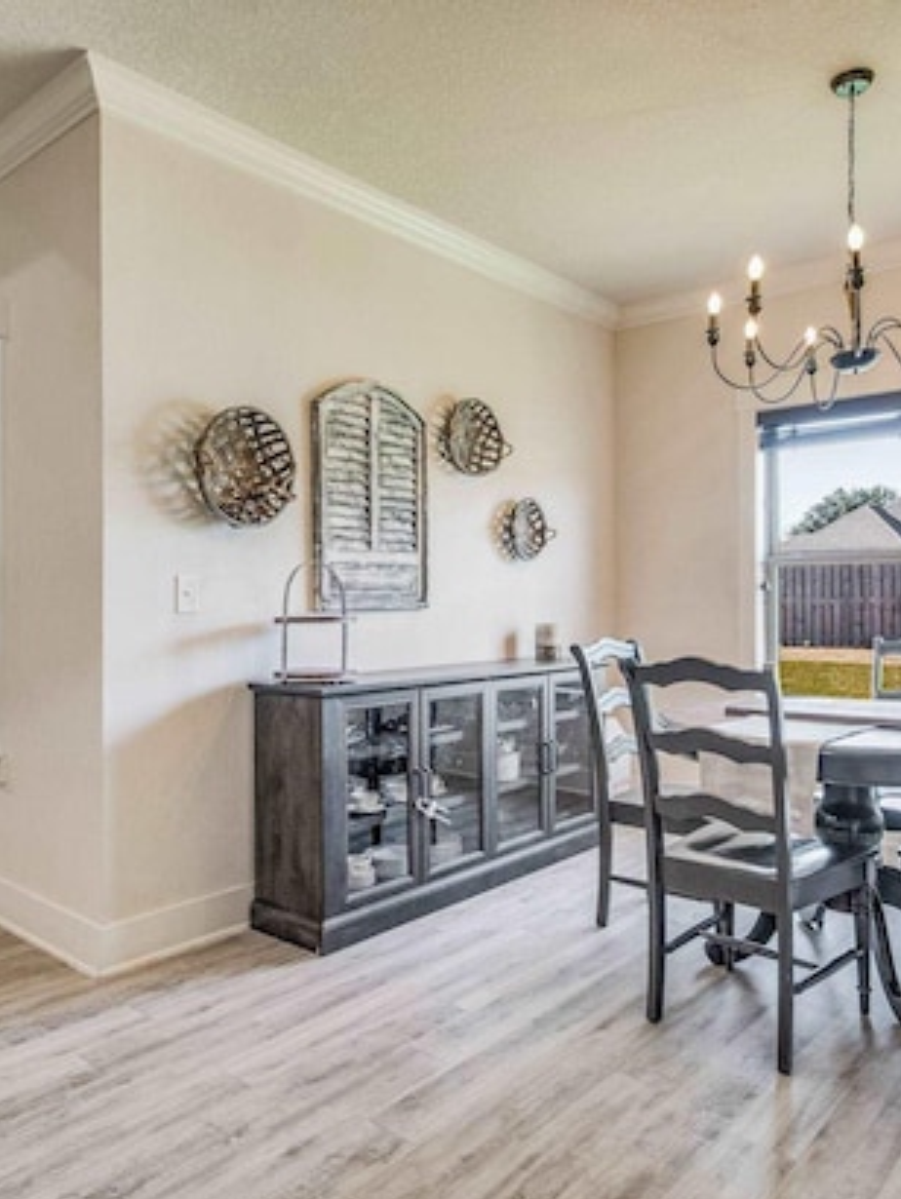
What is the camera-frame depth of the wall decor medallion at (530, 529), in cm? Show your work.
Edges: (526, 497), (526, 562)
Actual size across the line of sight ≈ 31.2 cm
Apparent size = 562 - 497 = 65 px
Focal length ≈ 940 px
Distance = focal length * actual size / apparent size = 940 * 31.2 / 65 = 451.2 cm
